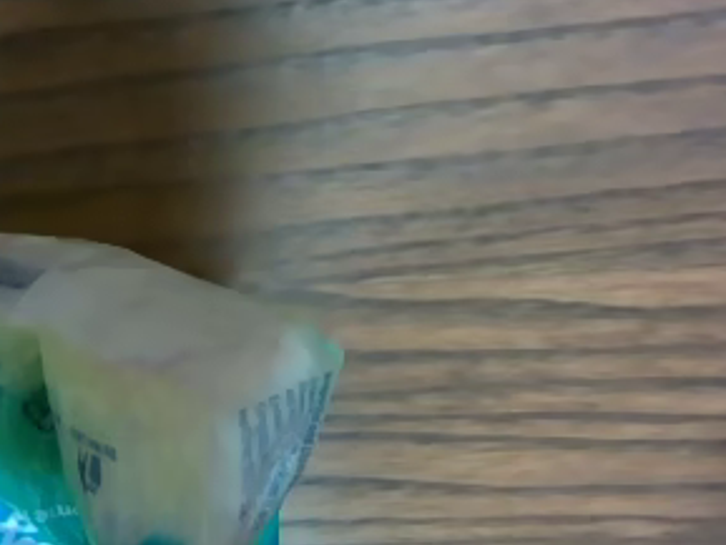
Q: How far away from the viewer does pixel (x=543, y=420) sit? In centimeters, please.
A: That's 15.2 cm.
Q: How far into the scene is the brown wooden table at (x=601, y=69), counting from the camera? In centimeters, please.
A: 13.1 cm.
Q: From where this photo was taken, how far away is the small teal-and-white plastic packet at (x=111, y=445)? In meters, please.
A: Depth: 0.076 m.
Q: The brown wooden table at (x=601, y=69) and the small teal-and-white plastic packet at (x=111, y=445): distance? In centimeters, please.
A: I get 9.3 cm.
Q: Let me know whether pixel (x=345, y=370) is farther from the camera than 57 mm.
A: Yes
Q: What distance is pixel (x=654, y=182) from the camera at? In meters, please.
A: The depth is 0.141 m.
